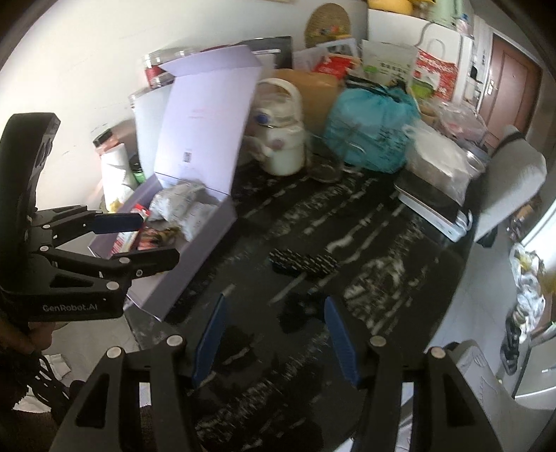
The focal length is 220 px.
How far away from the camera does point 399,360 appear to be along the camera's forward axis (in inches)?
2.29

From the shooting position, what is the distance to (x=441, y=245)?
0.320 meters

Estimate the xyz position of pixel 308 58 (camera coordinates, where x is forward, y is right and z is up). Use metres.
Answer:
(0.490, 0.089, 0.493)

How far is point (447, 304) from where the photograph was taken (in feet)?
0.836

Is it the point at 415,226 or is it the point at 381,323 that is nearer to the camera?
the point at 381,323

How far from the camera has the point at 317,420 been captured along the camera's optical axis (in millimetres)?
185

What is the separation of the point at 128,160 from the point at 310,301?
20.44 inches

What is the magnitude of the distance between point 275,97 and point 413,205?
0.328m

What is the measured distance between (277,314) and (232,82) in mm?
375

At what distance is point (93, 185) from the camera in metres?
0.462

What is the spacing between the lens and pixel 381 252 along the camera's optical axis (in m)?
0.325

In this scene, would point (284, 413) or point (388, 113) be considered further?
point (388, 113)

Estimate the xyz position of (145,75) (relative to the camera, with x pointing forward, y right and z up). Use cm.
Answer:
(39.7, -35.1, 41.5)

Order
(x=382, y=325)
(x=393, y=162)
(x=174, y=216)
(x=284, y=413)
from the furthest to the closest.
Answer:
(x=393, y=162) > (x=174, y=216) > (x=382, y=325) > (x=284, y=413)

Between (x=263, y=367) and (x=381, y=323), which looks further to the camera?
(x=381, y=323)

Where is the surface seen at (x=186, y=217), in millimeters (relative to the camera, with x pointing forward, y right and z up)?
(340, -152, 15)

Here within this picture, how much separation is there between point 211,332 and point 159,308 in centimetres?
25.0

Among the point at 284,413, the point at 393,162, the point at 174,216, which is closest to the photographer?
the point at 284,413

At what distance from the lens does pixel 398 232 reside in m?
0.346

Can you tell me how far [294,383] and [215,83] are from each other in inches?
19.09

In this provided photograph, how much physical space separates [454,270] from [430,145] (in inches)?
9.88

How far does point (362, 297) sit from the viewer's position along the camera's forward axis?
11.15 inches

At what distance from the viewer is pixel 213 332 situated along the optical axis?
0.085m
